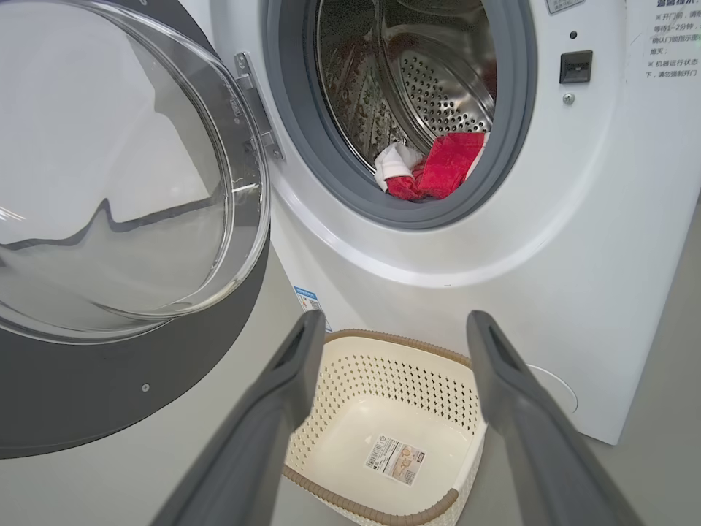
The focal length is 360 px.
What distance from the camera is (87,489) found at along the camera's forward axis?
0.615 meters

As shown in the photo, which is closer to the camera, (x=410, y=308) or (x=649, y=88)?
(x=649, y=88)

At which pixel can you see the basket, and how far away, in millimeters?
(396, 343), 525 millimeters

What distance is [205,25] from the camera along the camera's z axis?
43.7 centimetres

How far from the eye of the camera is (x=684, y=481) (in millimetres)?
372

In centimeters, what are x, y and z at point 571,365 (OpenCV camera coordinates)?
(25.3, 11.8, 38.8)

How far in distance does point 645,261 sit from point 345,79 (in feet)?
1.725

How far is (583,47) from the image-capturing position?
239 mm

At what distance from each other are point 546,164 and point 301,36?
33.4 cm

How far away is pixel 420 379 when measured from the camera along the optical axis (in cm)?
52.8

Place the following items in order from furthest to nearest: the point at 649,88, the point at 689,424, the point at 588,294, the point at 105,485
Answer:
1. the point at 105,485
2. the point at 689,424
3. the point at 588,294
4. the point at 649,88

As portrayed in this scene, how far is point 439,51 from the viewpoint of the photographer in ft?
2.094

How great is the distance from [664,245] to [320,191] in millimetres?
409

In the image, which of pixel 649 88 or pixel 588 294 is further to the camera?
pixel 588 294

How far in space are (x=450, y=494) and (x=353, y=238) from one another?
0.344 m

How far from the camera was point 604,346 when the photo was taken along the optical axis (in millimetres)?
345

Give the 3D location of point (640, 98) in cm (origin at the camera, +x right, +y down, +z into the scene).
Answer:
(19.5, -11.1, 22.0)

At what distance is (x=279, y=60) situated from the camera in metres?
0.436
